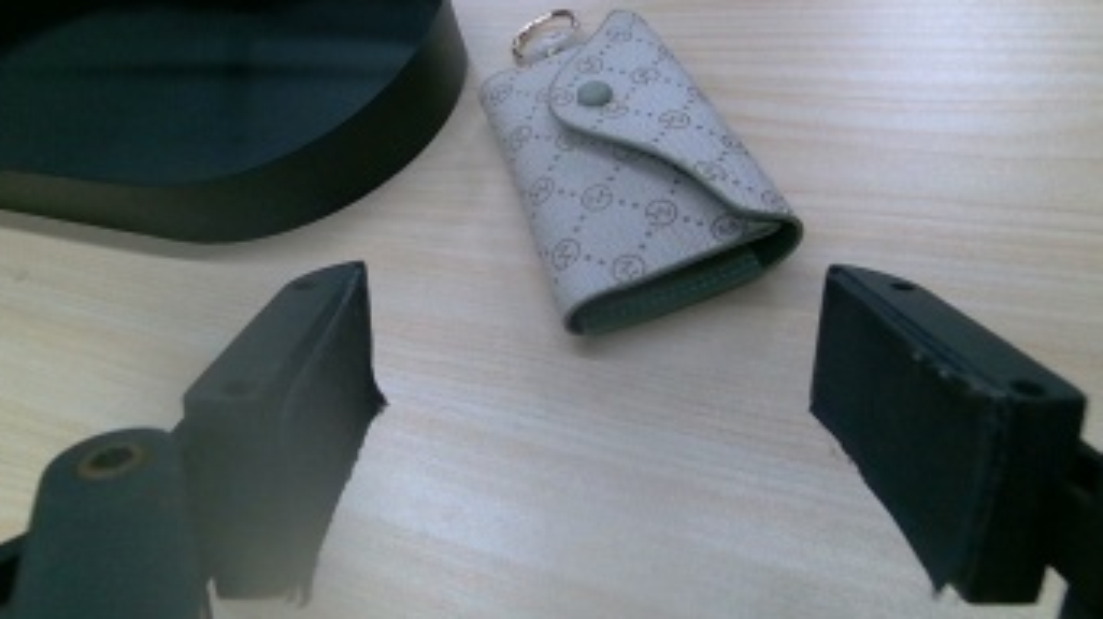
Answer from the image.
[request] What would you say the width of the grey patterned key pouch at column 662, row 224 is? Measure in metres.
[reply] about 0.058 metres
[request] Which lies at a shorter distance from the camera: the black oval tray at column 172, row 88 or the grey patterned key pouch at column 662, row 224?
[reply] the grey patterned key pouch
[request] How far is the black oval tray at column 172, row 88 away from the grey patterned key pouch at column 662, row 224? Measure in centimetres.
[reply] about 24.2 centimetres
